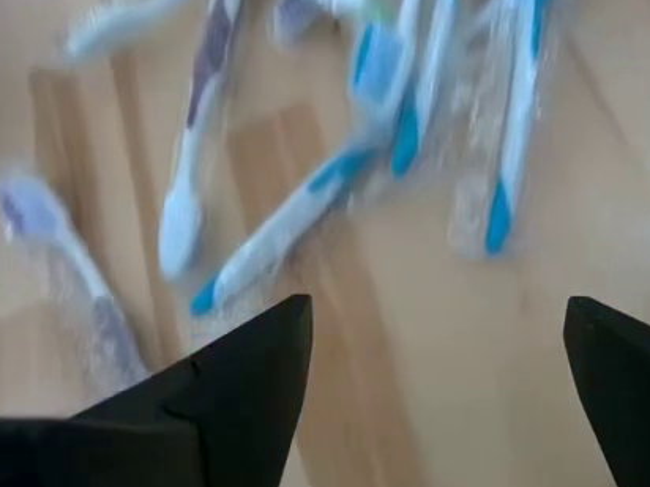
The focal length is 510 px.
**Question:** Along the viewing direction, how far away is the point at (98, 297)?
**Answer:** 20.4cm.

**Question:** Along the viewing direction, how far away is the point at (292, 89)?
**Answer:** 19.9cm.

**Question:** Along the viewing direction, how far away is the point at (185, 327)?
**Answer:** 19.1cm.

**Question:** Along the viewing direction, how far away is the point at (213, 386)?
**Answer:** 6.9cm.

